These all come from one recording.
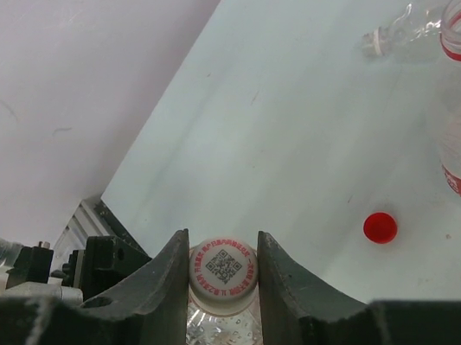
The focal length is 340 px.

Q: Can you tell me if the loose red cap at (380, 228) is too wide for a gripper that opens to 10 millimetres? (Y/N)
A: Y.
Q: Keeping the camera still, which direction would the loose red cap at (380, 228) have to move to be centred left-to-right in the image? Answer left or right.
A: Left.
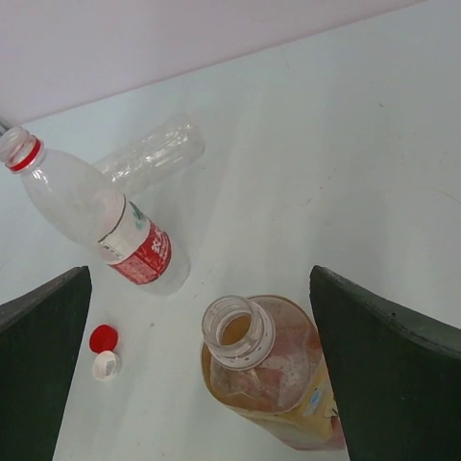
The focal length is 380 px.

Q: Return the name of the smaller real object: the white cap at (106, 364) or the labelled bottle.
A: The white cap.
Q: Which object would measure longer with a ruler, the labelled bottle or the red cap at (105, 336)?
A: The labelled bottle.
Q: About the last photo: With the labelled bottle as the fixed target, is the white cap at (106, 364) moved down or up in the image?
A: Up.
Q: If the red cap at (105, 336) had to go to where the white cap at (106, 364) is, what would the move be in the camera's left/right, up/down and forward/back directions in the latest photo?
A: 5 millimetres to the right, 27 millimetres down, 14 millimetres back.
